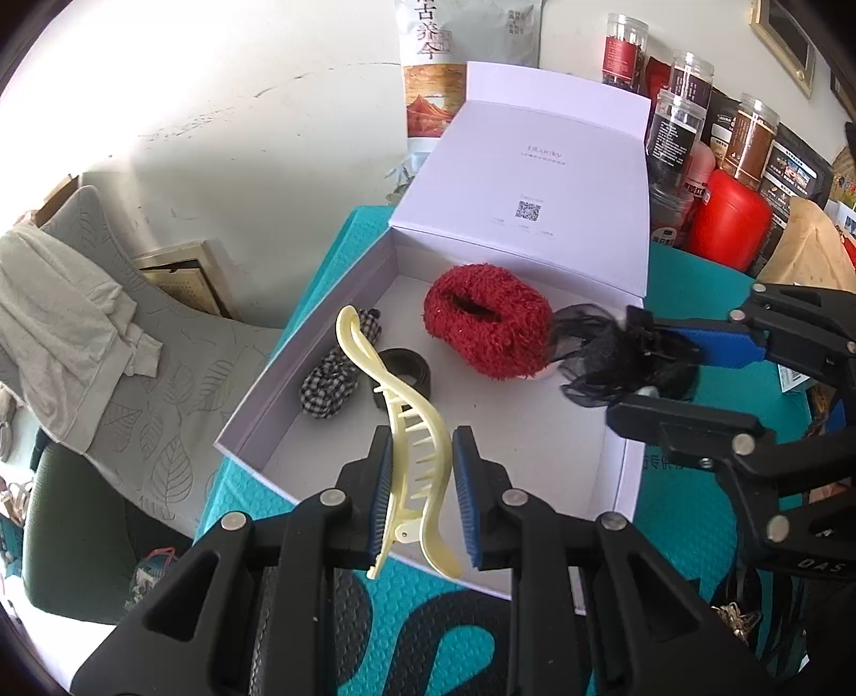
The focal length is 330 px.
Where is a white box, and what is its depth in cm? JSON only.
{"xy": [554, 141], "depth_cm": 28.5}
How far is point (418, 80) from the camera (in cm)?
33.3
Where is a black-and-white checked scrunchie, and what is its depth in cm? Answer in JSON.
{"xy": [334, 380], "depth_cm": 22.3}
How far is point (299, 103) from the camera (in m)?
0.392
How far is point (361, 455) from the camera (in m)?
0.217
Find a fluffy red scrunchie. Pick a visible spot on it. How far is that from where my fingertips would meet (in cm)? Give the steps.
Where the fingertips would meet: pixel (424, 434), depth ≈ 13.1 cm
Fluffy red scrunchie: pixel (486, 312), depth ≈ 21.4 cm
Forward = object depth - fingertip depth = 21.4 - 13.1 = 8.3 cm
Right of the fingertips ≈ 4.0 cm
Down from the fingertips ≈ -5.8 cm
Total distance = √(forward² + right² + down²) = √(8.3² + 4.0² + (-5.8)²) = 10.9 cm
